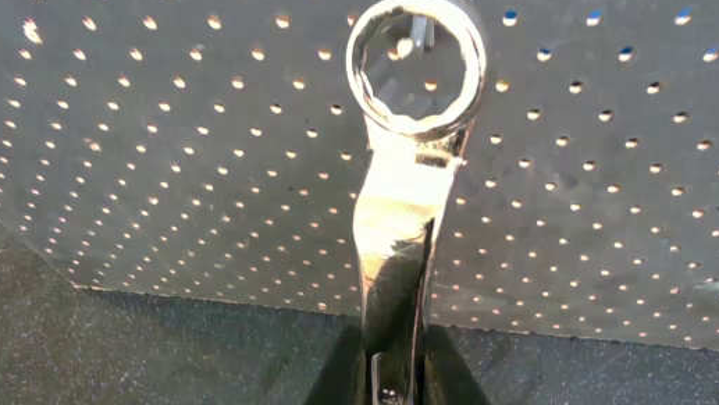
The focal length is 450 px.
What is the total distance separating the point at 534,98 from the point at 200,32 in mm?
129

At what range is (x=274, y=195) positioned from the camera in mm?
242

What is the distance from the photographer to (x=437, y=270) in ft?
0.884

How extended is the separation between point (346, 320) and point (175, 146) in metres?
0.179

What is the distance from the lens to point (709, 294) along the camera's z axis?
0.783ft

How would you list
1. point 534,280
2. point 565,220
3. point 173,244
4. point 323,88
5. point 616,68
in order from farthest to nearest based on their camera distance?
point 173,244, point 534,280, point 565,220, point 323,88, point 616,68

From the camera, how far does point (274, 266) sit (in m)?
0.301

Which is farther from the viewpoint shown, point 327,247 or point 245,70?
point 327,247

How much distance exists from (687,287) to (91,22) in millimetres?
314

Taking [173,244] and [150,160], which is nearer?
[150,160]

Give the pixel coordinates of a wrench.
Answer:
[399, 202]

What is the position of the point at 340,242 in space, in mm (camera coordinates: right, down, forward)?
(-11, 23, 266)

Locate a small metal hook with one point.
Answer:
(422, 34)

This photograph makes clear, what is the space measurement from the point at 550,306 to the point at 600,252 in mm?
65

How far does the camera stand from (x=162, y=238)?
299mm

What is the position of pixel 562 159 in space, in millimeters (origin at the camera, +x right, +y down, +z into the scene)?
(86, -18, 185)

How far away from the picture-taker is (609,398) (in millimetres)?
279

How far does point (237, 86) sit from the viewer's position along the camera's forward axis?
0.190 m

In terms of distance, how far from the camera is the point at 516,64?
0.156 meters
